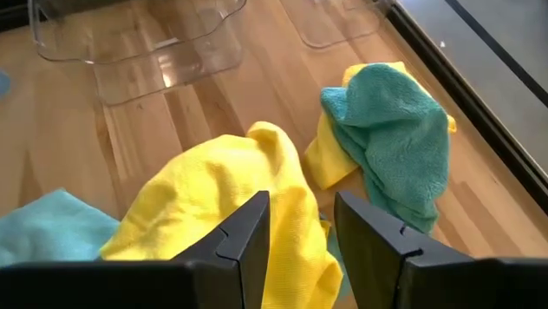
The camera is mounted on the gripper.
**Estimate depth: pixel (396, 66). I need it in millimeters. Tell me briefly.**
The distance between the lens and pixel (396, 66) is 429 mm.

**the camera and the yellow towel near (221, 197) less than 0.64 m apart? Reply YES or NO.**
YES

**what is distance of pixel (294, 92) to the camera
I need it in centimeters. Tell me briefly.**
The distance from the camera to pixel (294, 92) is 43.1 cm.

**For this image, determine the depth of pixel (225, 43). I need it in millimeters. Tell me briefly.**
The camera sees pixel (225, 43) at a depth of 468 mm.

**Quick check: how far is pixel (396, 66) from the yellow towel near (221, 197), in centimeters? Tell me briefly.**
Taking depth into account, pixel (396, 66) and the yellow towel near (221, 197) are 33.3 cm apart.

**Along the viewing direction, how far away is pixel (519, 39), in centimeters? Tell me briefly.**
From the viewpoint of this photo, pixel (519, 39) is 164.2 cm away.

